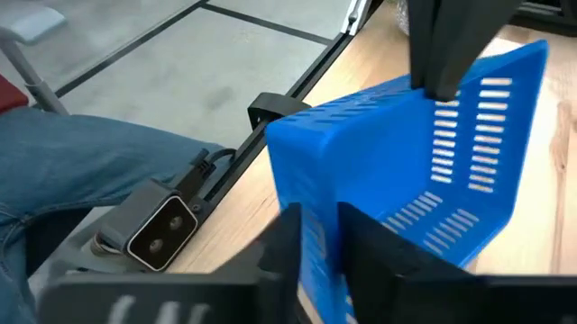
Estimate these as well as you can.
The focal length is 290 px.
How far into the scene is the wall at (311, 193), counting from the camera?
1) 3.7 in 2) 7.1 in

1

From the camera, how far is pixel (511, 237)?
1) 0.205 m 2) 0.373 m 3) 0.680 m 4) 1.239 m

1

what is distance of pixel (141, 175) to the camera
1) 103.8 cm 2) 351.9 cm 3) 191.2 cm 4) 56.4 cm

4

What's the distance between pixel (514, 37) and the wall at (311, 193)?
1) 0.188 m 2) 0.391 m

2

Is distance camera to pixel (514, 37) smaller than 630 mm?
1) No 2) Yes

2

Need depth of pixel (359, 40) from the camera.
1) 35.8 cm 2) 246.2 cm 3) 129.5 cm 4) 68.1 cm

1

